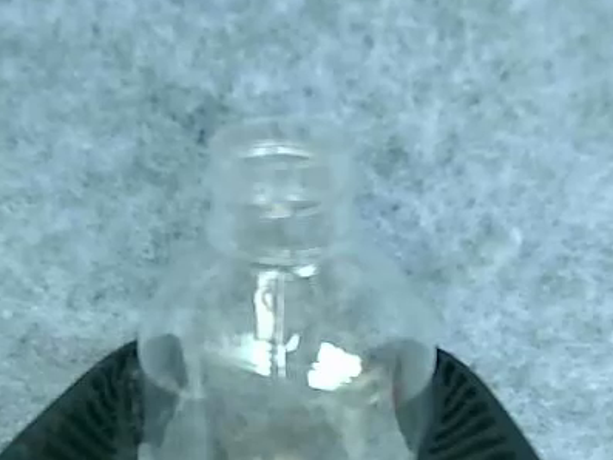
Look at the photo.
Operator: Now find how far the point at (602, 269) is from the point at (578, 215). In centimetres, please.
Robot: 1.1
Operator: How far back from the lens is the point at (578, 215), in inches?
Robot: 4.4
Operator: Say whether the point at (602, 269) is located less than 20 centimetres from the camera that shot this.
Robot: yes
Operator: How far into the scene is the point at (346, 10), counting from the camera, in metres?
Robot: 0.098
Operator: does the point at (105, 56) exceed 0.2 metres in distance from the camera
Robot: no
